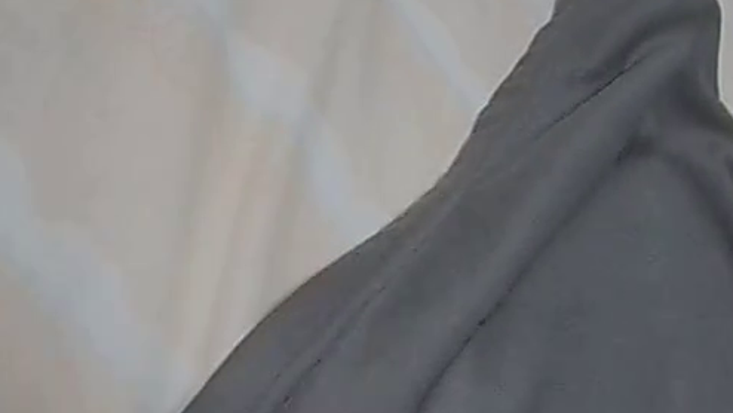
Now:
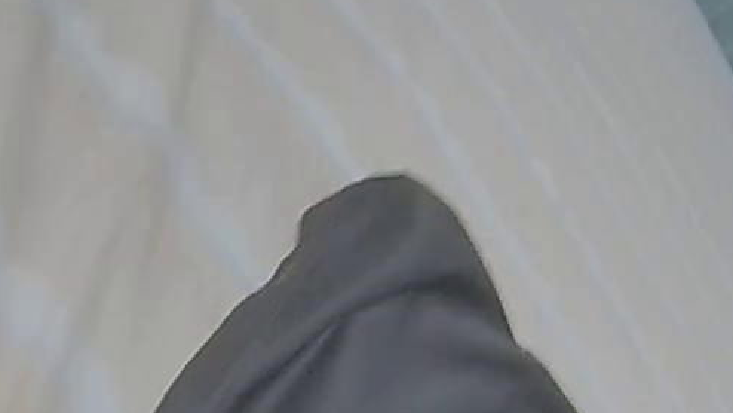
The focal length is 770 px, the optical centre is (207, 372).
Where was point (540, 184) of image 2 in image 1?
hidden
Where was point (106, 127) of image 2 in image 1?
out of view
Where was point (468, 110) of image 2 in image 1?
out of view
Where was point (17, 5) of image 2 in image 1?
out of view
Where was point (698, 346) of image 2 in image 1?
out of view
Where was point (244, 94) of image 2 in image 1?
out of view
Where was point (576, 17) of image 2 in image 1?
out of view
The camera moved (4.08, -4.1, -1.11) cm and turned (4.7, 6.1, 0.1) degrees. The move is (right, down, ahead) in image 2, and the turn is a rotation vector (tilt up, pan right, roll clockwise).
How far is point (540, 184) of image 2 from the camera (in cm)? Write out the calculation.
In image 1: hidden, so can't triangulate
Depth ≈ 40.8 cm
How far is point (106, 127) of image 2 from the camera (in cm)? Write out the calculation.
In image 1: out of view, so can't triangulate
Depth ≈ 23.1 cm
